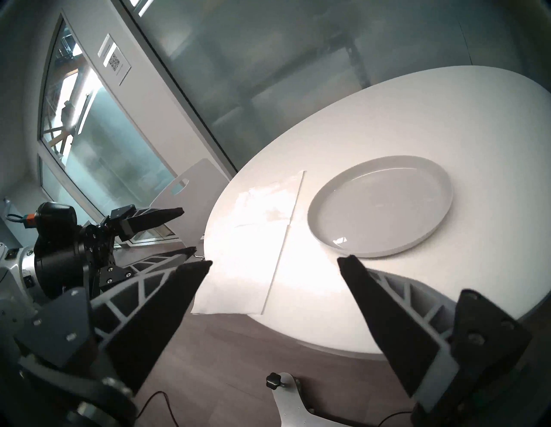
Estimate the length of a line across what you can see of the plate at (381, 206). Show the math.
Physical span ≈ 18.0 cm
Opposite edges: (309, 228), (452, 187)
Span in the image = √((452 - 309)² + (228 - 187)²) = 149 px
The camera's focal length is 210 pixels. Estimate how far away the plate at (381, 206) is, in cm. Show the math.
Distance from the camera = focal length · physical span / span in the image = 210 · 18.0 / 149 = 25.4 cm
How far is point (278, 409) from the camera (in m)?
0.651
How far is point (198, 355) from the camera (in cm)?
111.1
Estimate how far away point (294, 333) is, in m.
0.199
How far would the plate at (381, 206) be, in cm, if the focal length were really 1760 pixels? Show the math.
Distance from the camera = focal length · physical span / span in the image = 1760 · 18.0 / 149 = 212.6 cm
